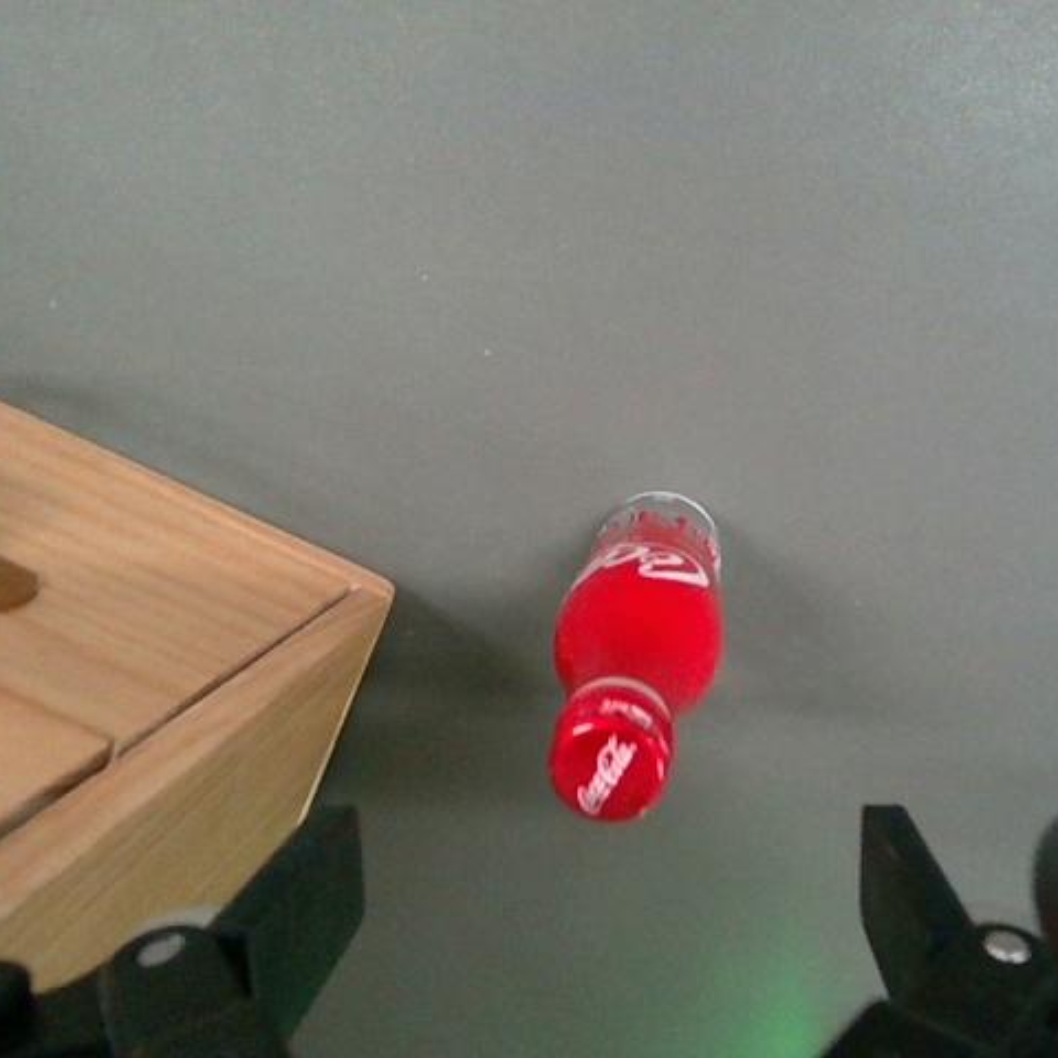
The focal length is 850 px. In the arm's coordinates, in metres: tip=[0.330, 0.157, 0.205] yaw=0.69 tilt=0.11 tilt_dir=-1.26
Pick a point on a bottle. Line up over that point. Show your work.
Bottle: at (640, 611)
Going straight down, the gripper lands at: (617, 733)
Gap right in the image: about 0.002 m
Gap up in the image: about 0.009 m
Image right, in the arm's axes = (cos(yaw), sin(yaw)) = (cos(0.69), sin(0.69)) = (0.771, 0.637)
Image up, in the arm's axes = (-sin(yaw), cos(yaw)) = (-0.637, 0.771)
Move = gap right * image right + gap up * image up = 0.002 * (0.771, 0.637) + 0.009 * (-0.637, 0.771) = (-0.004, 0.008) m
Goal = tip + move = (0.330, 0.157) + (-0.004, 0.008) = (0.326, 0.165) m
Distance to move = sqrt((-0.004)^2 + 0.008^2) = 0.009 m
Lined up before moving (within 0.02 m)? 0.009 < 0.02, so yes
